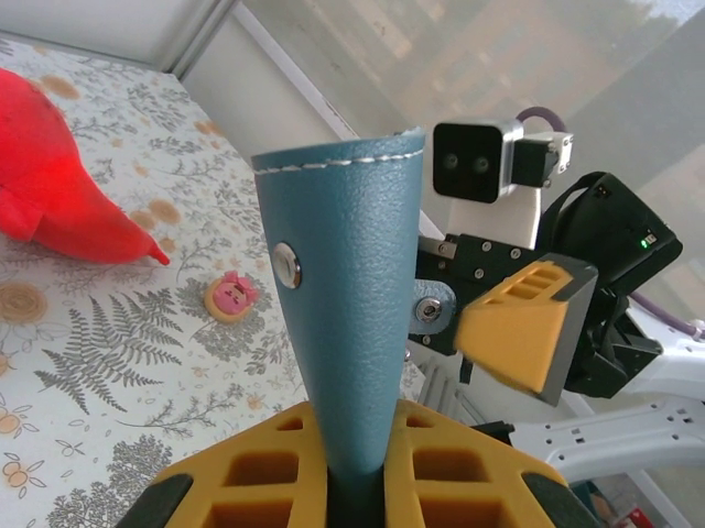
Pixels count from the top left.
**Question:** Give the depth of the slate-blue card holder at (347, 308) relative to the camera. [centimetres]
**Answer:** 5.6 centimetres

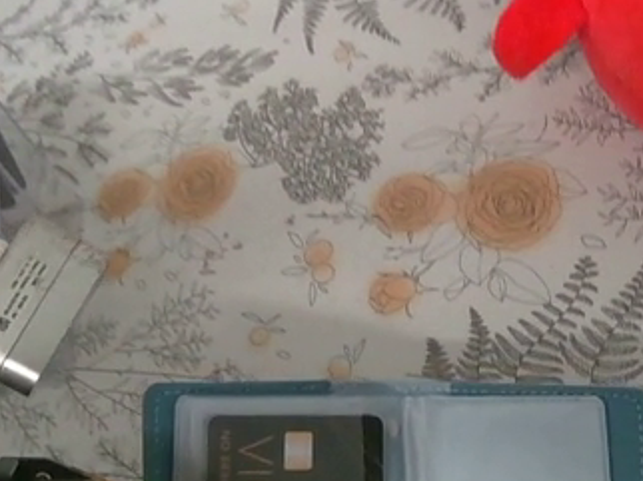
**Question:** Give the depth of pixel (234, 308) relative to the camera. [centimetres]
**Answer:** 33.5 centimetres

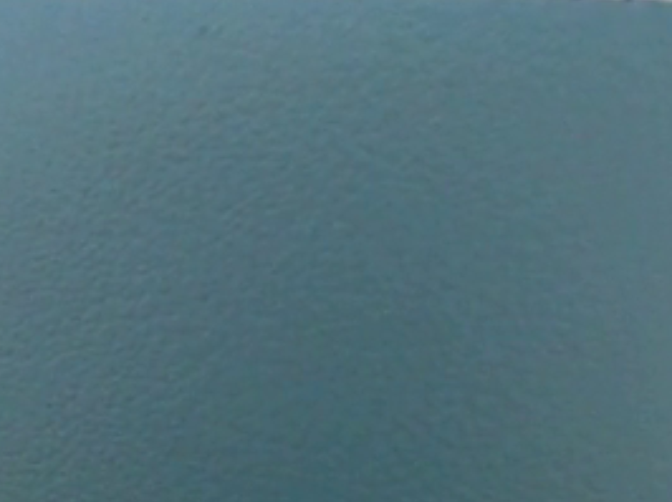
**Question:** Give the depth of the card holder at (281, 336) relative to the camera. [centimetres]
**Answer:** 6.1 centimetres

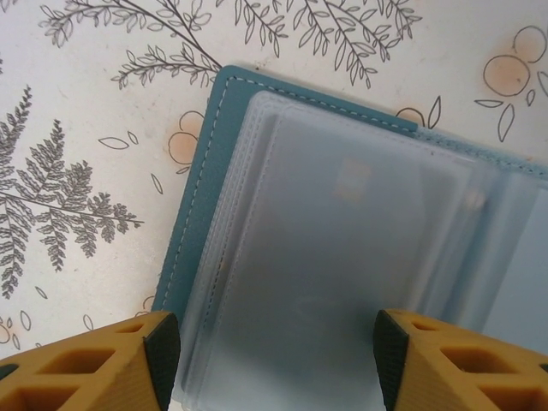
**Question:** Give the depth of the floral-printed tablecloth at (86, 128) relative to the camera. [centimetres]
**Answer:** 10.3 centimetres

